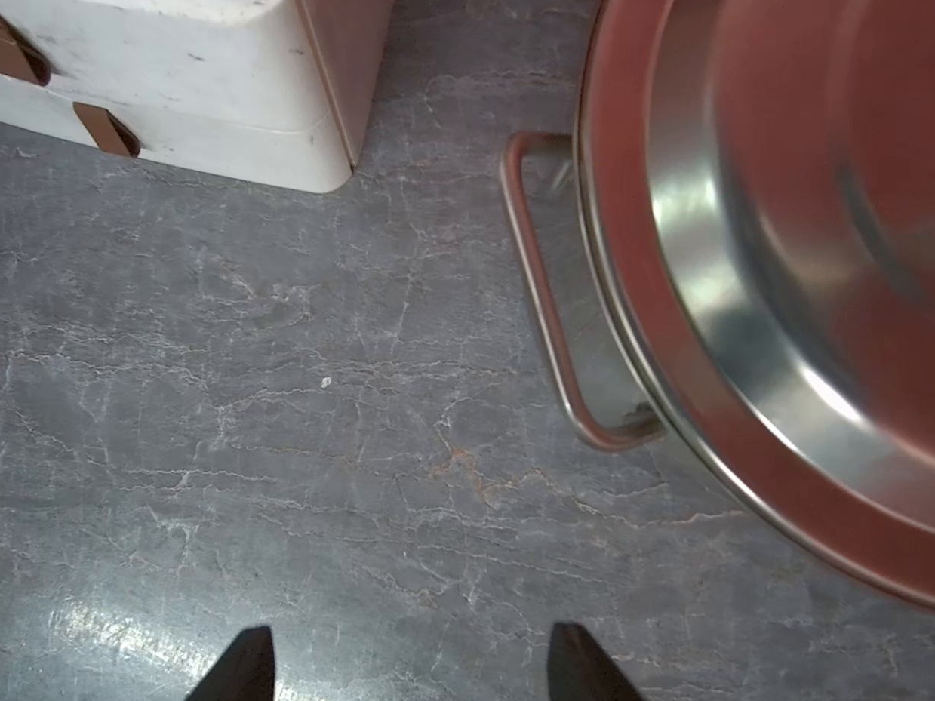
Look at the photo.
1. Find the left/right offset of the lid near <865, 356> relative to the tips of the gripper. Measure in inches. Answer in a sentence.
The left-right offset of the lid near <865, 356> with respect to the end effector is 5.1 inches to the right.
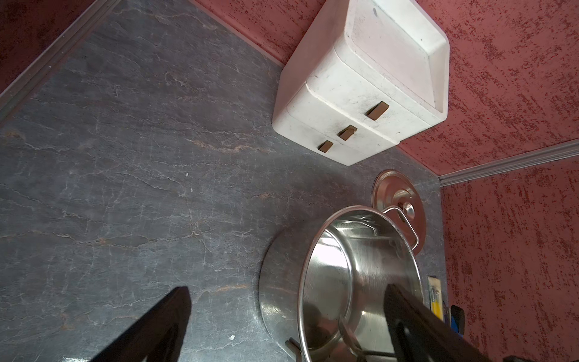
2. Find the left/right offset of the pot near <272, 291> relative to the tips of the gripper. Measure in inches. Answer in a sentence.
The left-right offset of the pot near <272, 291> with respect to the end effector is 1.0 inches to the left.
